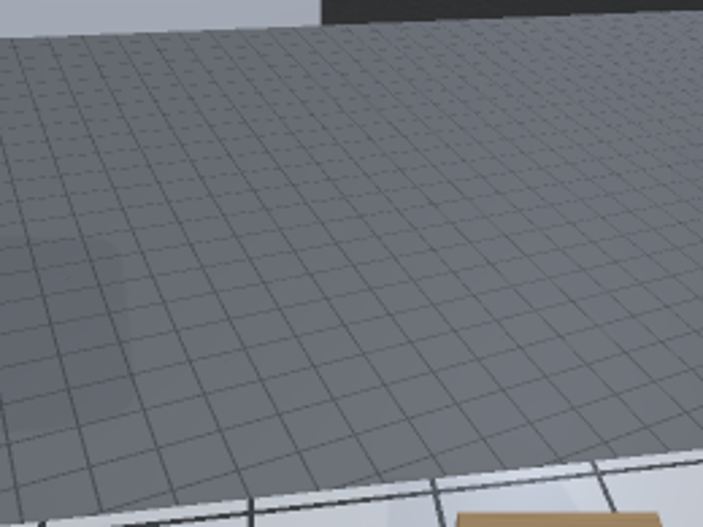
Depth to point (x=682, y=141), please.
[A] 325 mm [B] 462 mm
[A] 325 mm

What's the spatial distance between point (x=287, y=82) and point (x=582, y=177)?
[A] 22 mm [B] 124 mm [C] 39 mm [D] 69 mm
[B] 124 mm

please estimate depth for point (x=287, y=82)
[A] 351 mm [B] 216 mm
[A] 351 mm

